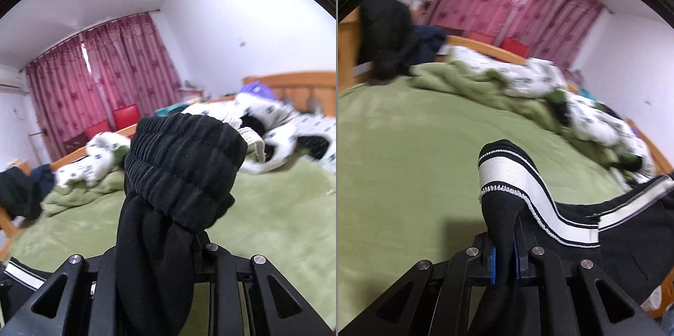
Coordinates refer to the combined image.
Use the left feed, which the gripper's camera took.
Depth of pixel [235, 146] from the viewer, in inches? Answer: It's 3.0 inches away.
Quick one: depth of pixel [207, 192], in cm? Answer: About 7.5 centimetres.
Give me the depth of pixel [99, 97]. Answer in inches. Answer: Somewhere near 81.5 inches.
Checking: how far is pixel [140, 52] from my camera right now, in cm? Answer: About 197.7 centimetres from the camera.
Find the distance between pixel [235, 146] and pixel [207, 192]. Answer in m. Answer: I get 0.028 metres.
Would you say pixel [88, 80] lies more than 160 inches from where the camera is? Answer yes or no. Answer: No.
